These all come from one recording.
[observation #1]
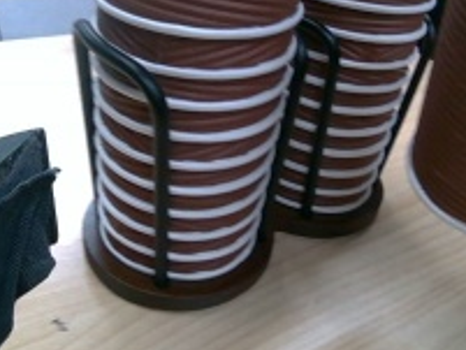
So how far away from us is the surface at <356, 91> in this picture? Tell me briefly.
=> The surface at <356, 91> sits 26.4 centimetres from the camera.
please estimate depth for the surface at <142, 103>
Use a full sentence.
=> Measured from the camera, the surface at <142, 103> is 19.7 centimetres away.
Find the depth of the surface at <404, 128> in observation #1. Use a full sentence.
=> Measured from the camera, the surface at <404, 128> in observation #1 is 44.2 centimetres away.
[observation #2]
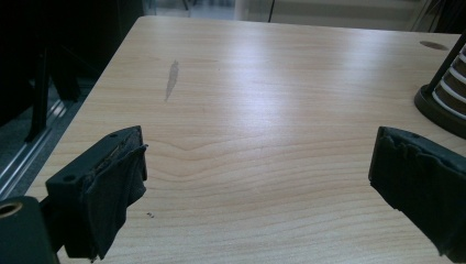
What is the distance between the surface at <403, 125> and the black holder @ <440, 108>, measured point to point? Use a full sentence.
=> Between the surface at <403, 125> and the black holder @ <440, 108>, the distance is 4.4 centimetres.
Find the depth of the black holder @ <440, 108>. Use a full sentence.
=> The image puts the black holder @ <440, 108> at a depth of 23.5 centimetres.
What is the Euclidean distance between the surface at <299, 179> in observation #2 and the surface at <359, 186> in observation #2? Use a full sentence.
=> Going straight from the surface at <299, 179> in observation #2 to the surface at <359, 186> in observation #2 covers 4.2 centimetres.
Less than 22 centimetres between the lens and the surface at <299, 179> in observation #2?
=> Yes
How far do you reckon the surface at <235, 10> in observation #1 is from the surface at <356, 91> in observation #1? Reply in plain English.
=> Straight-line distance, the surface at <235, 10> in observation #1 to the surface at <356, 91> in observation #1: 11.0 centimetres.
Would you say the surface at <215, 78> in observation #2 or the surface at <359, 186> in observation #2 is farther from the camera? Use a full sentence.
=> Looking at the surface at <215, 78> in observation #2 and the surface at <359, 186> in observation #2, the one further back is the surface at <215, 78> in observation #2.
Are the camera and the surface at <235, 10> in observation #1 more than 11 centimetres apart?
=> Yes
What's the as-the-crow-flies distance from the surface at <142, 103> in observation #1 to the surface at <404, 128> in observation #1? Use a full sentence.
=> The direct distance between the surface at <142, 103> in observation #1 and the surface at <404, 128> in observation #1 works out to 30.8 centimetres.
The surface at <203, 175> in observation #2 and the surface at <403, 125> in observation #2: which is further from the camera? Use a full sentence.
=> For the surface at <203, 175> in observation #2 versus the surface at <403, 125> in observation #2, the deeper object is the surface at <403, 125> in observation #2.
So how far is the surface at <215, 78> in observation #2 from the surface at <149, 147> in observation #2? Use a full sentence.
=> The distance from the surface at <215, 78> in observation #2 to the surface at <149, 147> in observation #2 is 12.3 centimetres.
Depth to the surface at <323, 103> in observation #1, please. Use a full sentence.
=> The range from the camera to the surface at <323, 103> in observation #1 is 26.3 centimetres.
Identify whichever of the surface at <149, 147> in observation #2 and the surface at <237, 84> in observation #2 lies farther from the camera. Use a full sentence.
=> Between the surface at <149, 147> in observation #2 and the surface at <237, 84> in observation #2, the more distant from the lens is the surface at <237, 84> in observation #2.
